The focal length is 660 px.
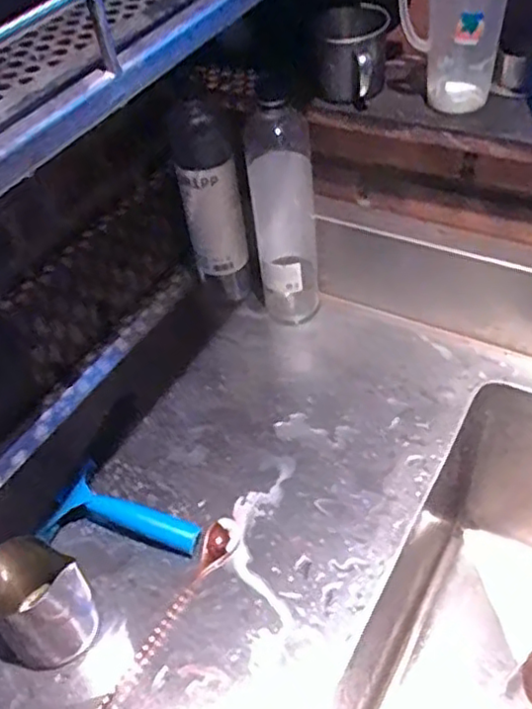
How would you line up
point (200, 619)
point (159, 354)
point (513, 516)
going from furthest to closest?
point (513, 516) → point (159, 354) → point (200, 619)

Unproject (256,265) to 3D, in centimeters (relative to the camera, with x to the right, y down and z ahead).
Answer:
(-1.1, -10.6, 78.9)

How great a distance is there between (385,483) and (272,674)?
0.656 ft

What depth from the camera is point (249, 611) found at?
21.72 inches

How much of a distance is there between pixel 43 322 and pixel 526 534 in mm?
683

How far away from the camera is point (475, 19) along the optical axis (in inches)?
22.03

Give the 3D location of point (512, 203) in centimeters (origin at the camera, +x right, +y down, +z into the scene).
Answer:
(23.8, -14.6, 64.4)

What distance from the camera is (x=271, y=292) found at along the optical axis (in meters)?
0.799

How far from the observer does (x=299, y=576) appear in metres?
0.570

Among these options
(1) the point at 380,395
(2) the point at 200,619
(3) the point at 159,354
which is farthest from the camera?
(3) the point at 159,354

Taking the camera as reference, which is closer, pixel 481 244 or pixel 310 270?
pixel 481 244

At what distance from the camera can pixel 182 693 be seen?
20.24 inches

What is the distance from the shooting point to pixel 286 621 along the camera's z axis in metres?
0.543

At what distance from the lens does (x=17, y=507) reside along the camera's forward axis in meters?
0.657

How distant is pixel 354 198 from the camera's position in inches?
30.21

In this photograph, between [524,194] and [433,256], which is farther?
[433,256]

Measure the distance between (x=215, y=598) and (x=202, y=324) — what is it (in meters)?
0.348

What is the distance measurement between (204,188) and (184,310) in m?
0.175

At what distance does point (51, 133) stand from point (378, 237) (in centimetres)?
46.8

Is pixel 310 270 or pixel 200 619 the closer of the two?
pixel 200 619

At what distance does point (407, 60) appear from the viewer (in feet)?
2.390

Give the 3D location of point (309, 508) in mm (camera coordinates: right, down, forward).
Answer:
(40, 143, 618)

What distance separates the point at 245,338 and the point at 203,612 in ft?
1.107
